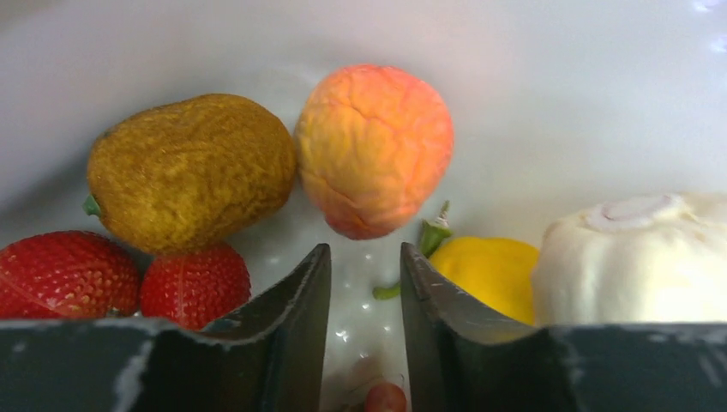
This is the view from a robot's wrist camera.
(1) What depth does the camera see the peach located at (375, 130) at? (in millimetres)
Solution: 128
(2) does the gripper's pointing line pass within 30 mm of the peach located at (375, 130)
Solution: no
